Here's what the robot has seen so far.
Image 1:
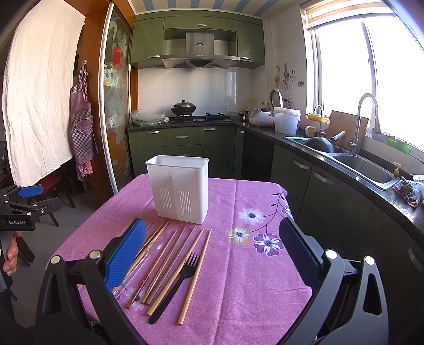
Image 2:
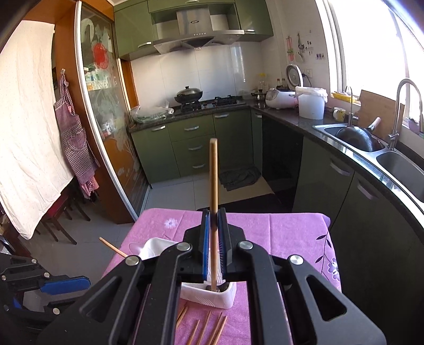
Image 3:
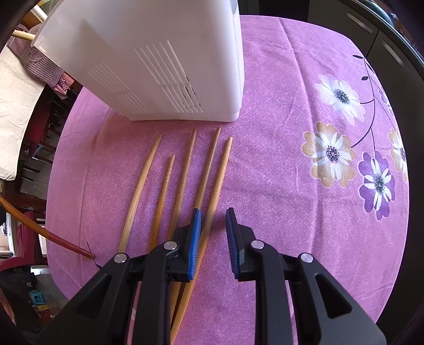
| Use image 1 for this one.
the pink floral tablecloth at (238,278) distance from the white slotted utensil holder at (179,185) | 9 in |
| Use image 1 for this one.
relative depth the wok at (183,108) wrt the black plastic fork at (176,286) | 63 in |
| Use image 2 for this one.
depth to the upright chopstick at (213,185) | 5 in |
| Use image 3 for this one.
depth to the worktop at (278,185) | 5 in |
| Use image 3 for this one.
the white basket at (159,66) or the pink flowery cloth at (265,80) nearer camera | the white basket |
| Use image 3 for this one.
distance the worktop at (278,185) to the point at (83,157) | 10 in |
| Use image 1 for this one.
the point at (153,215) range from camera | 17 in |
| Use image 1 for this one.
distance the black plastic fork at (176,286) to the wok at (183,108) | 75 in |
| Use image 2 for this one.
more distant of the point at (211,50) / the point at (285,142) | the point at (211,50) |
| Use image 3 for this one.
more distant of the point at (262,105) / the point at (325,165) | the point at (262,105) |
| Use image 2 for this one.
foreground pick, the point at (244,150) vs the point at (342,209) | the point at (342,209) |
